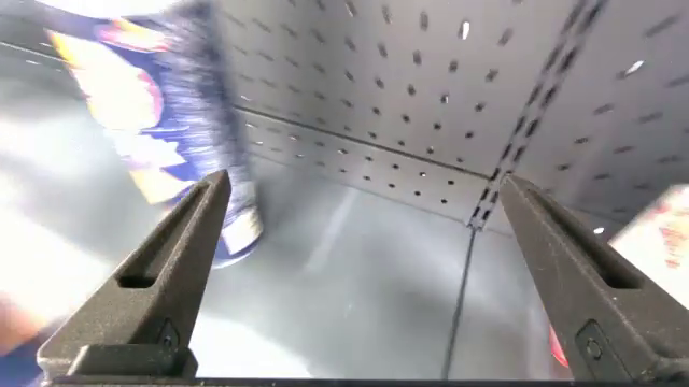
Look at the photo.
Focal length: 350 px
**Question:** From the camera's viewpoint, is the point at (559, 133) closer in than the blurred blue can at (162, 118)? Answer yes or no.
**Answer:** No

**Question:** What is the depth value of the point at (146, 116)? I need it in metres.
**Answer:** Its depth is about 0.183 m.

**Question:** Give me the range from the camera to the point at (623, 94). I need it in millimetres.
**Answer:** The depth is 206 mm.

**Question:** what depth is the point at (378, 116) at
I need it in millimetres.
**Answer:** Looks like 286 mm.

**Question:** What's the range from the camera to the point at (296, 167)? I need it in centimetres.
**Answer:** Maybe 36.0 cm.

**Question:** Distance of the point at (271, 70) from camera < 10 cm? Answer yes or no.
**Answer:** No

